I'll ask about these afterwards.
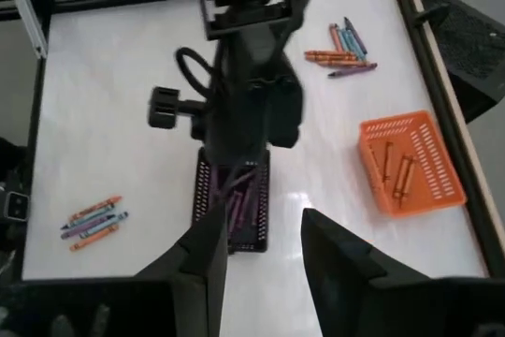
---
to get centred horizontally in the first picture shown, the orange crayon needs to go right.
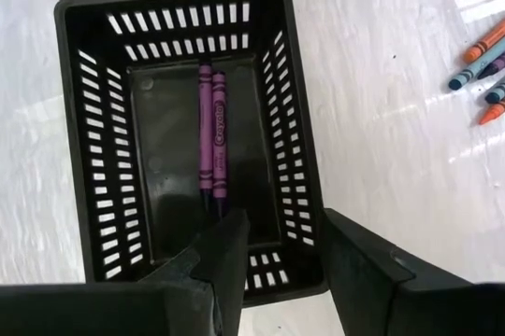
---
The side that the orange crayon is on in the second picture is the right.
